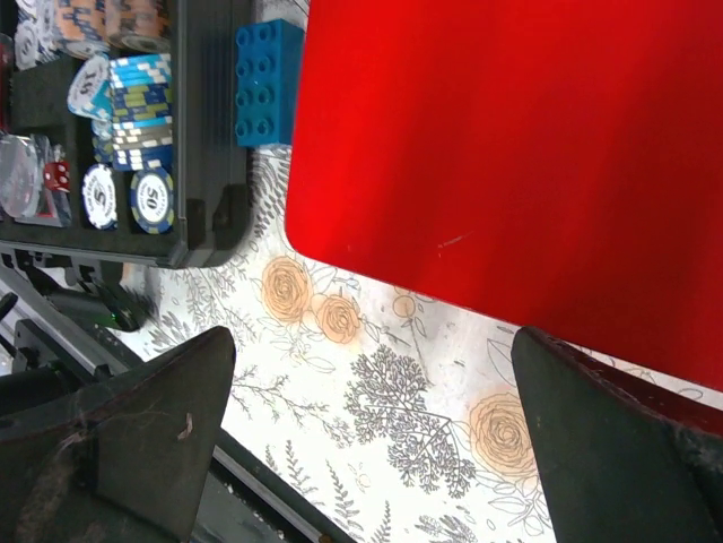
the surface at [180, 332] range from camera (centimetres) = 35.1
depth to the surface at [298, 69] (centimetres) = 26.8
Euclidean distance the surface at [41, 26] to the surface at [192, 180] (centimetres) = 18.4
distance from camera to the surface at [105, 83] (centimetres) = 28.3
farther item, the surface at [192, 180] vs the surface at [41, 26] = surface at [41, 26]
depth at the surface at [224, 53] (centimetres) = 26.7
